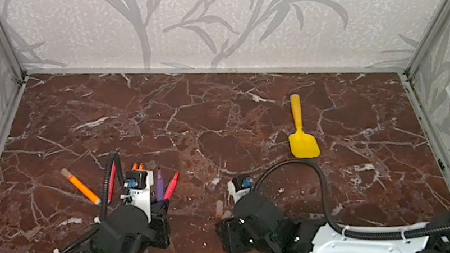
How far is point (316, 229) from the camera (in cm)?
64.7
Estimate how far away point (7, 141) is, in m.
1.092
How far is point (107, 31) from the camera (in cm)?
117.2
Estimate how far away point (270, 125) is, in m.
1.116
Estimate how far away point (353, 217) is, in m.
0.951
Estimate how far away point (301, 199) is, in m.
0.972
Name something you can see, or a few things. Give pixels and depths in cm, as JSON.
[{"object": "orange highlighter lone", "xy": [92, 197], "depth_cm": 96.7}, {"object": "yellow plastic scoop", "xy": [302, 145], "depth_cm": 106.1}]
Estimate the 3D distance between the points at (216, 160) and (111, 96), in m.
0.367
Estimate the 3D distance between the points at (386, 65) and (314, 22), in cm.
30.5
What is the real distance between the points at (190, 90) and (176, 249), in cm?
47.2
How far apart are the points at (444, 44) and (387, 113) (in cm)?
24.4
